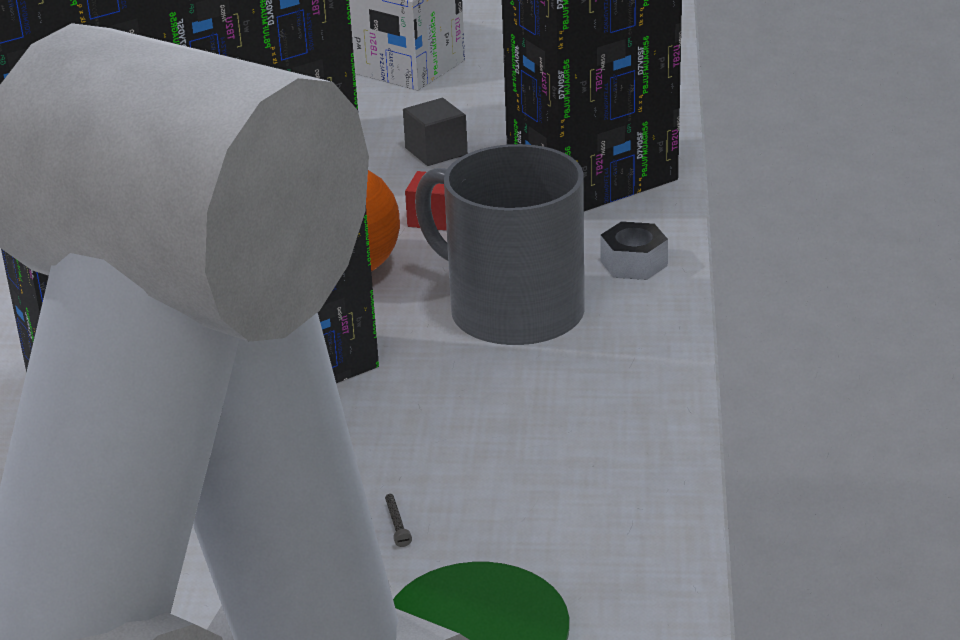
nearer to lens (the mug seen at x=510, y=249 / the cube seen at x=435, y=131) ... The mug.
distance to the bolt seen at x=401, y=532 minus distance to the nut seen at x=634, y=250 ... -21.5cm.
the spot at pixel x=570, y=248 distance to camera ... 112.2cm.
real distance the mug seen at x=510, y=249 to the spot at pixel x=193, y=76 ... 61.0cm.
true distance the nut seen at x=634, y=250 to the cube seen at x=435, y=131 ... 21.2cm.
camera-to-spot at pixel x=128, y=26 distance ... 93.2cm.
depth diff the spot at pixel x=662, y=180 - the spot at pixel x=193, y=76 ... 80.1cm.
